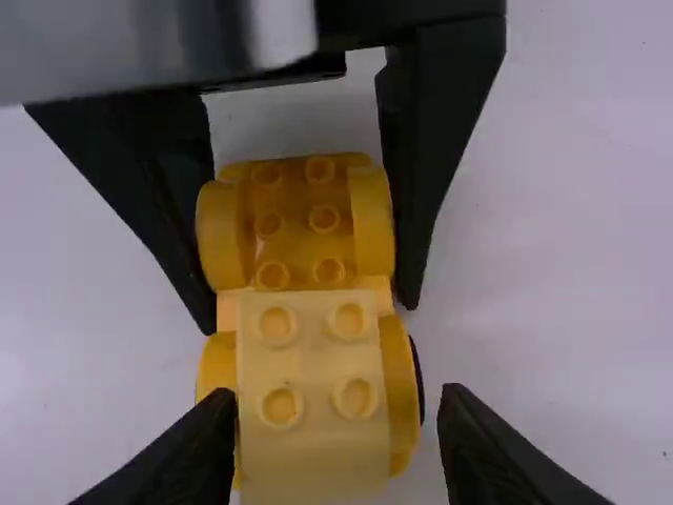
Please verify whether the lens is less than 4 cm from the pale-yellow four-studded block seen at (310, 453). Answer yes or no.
No.
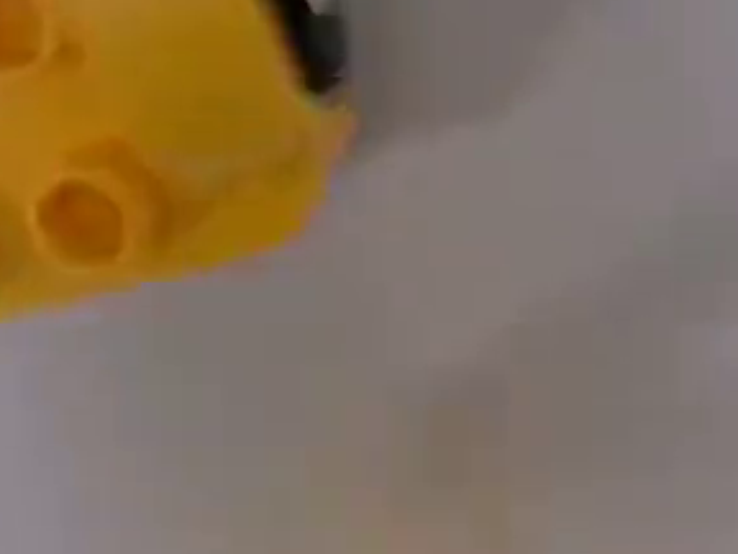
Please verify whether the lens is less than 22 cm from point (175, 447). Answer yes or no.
Yes.
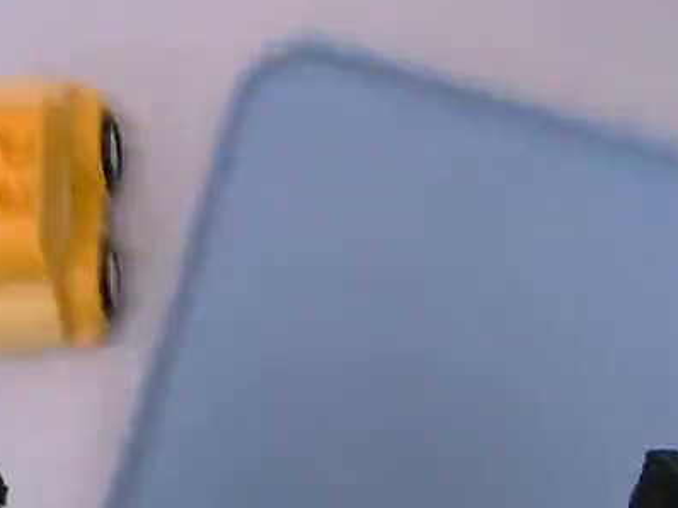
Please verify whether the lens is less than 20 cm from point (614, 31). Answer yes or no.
No.
